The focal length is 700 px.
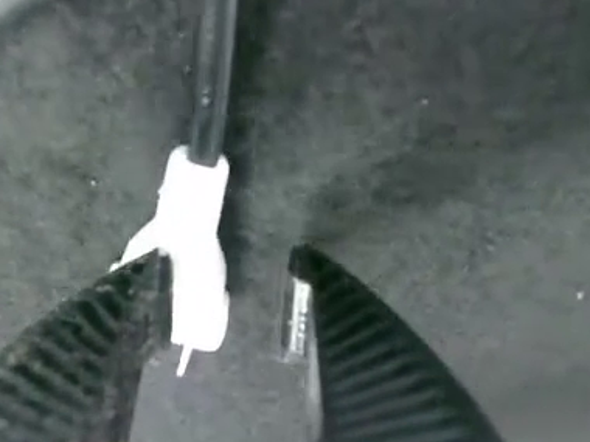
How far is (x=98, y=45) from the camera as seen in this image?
0.319ft

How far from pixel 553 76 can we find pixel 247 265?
0.062 meters

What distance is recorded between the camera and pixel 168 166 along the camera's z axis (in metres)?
0.114

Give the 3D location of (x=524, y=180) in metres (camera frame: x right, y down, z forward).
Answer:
(0.038, -0.007, 0.124)

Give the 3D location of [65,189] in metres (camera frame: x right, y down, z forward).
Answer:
(-0.039, -0.005, 0.117)

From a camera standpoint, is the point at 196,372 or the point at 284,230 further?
the point at 196,372

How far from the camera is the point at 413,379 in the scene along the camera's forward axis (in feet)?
0.323

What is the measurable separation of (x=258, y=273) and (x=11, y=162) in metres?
0.051

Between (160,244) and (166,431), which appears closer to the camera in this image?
(160,244)

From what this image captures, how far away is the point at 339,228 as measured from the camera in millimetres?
129

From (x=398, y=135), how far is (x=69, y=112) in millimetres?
52

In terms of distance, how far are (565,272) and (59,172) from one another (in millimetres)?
97

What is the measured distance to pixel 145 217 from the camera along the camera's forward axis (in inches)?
4.85

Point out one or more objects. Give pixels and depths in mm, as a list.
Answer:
- small white plug (196, 252): 118 mm

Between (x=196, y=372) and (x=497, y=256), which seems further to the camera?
(x=196, y=372)

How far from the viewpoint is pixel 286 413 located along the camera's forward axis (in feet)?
0.584

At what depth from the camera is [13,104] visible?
0.103m

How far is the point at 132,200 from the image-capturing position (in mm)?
120
